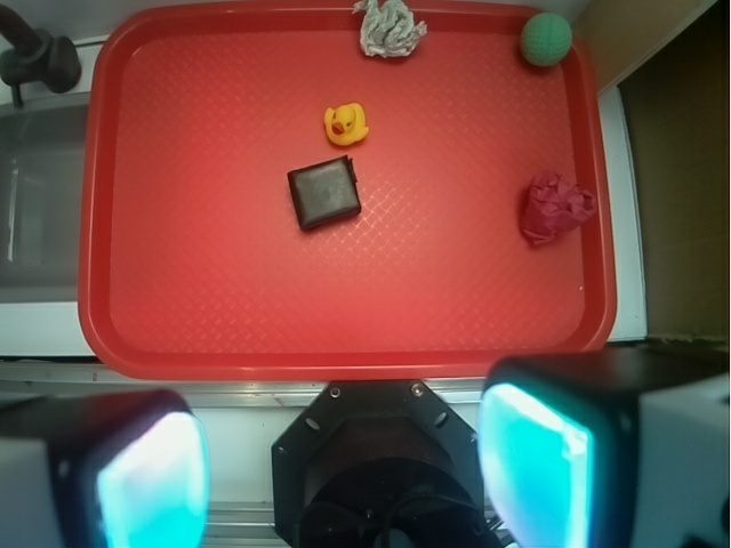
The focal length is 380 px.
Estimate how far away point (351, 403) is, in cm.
26.1
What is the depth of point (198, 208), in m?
0.292
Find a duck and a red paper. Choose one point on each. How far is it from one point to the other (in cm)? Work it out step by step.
Duck: at (346, 128), depth ≈ 27.9 cm
Red paper: at (560, 206), depth ≈ 26.0 cm
Gap across the image ≈ 16.3 cm
Depth gap = 27.9 − 26.0 = 1.9 cm
Distance = √(gap across the image² + depth gap²) = √(16.3² + 1.9²) = 16.4 cm
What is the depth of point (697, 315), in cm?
25.1
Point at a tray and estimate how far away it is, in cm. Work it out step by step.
Position in the image: (203, 284)
Edges: (85, 190), (605, 190)
Span in the image = 605 − 85 = 520 px
True span ≈ 40.3 cm
Distance from the camera = focal length × true span ÷ span in the image = 380 × 40.3 ÷ 520 = 29.4 cm
